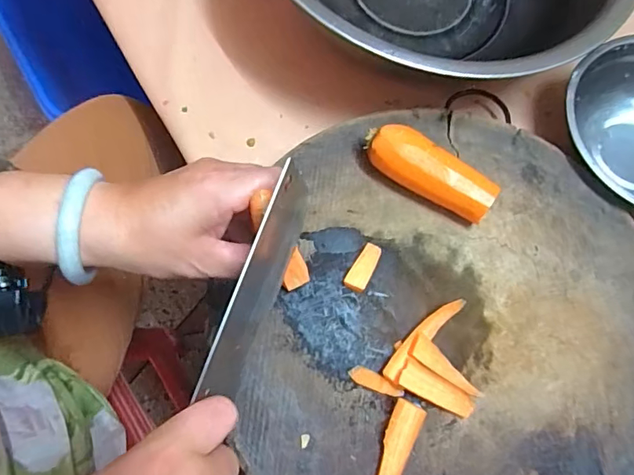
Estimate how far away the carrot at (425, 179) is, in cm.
39.3
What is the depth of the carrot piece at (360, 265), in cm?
38.2
